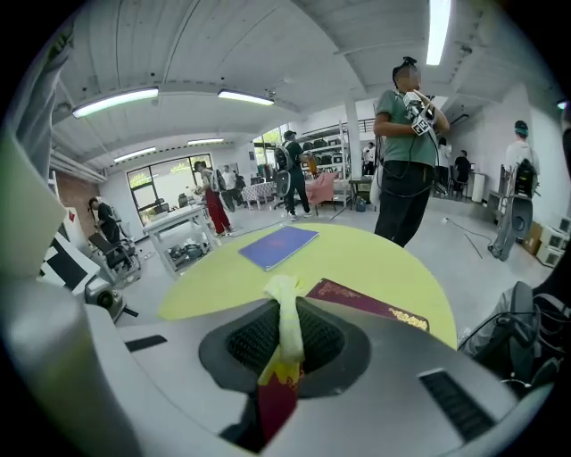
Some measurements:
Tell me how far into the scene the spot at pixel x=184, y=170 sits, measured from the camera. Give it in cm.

The camera is 471.4 cm from the spot at pixel x=184, y=170.

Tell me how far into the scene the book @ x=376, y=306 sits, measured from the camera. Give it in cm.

The camera is 13.1 cm from the book @ x=376, y=306.

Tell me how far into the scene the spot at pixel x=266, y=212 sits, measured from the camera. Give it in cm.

The camera is 379.2 cm from the spot at pixel x=266, y=212.

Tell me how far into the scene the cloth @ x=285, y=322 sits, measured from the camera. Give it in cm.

The camera is 9.0 cm from the cloth @ x=285, y=322.

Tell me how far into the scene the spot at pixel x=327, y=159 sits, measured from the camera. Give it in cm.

The camera is 307.7 cm from the spot at pixel x=327, y=159.

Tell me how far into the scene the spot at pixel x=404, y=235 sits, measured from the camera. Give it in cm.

The camera is 90.4 cm from the spot at pixel x=404, y=235.

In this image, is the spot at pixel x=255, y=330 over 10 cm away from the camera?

No

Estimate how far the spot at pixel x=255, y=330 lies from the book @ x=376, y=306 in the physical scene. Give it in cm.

Estimated: 14.1 cm.

